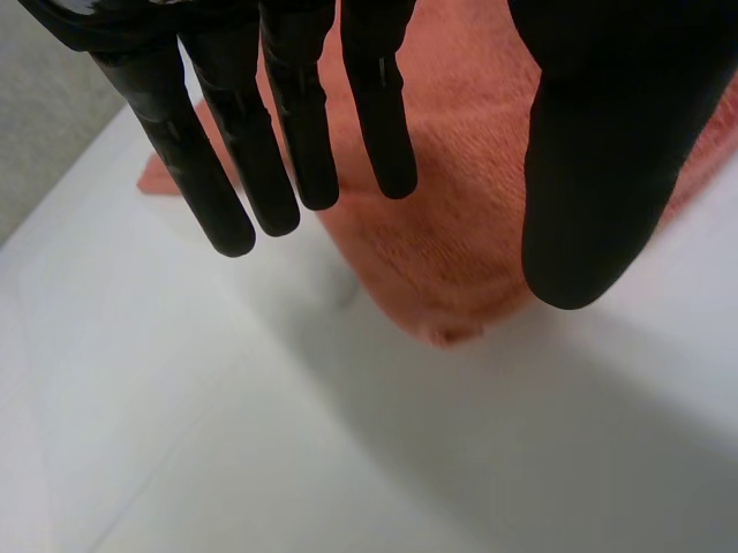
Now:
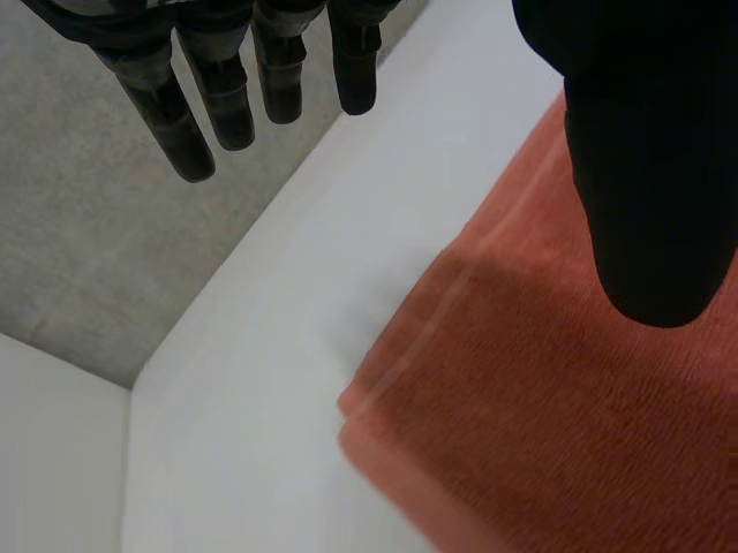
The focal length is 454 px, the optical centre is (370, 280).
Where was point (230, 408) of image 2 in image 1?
[96, 270]
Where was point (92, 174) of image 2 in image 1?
out of view
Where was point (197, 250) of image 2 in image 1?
[55, 131]
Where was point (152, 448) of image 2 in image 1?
[9, 324]
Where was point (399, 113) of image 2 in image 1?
out of view
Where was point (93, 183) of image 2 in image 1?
out of view
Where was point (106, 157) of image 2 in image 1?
out of view
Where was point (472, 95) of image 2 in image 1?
out of view
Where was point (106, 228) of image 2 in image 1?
out of view
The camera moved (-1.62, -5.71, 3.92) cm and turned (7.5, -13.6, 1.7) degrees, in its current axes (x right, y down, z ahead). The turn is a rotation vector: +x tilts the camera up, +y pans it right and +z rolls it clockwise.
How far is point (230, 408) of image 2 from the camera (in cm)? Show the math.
Same point in image 1: (96, 270)
Lens distortion: small
Without the rotation = (96, 270) rotated by (-7.5, 13.6, -1.7) degrees = (226, 334)
Parallax in y = 334 − 408 = -74 px
Pixels from centre = 334 − 280 = 54 px
Depth = (focal length × move down − pixels from centre × move ahead) / parallax = (454 × (-5.71) − 54 × 3.92) / (-74) = (-2592.34 − 211.68) / (-74) = -2804.02 / (-74) = 37.9 cm
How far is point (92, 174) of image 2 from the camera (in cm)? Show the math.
Same point in image 1: out of view, so can't triangulate
Estimated depth ≈ 55.6 cm
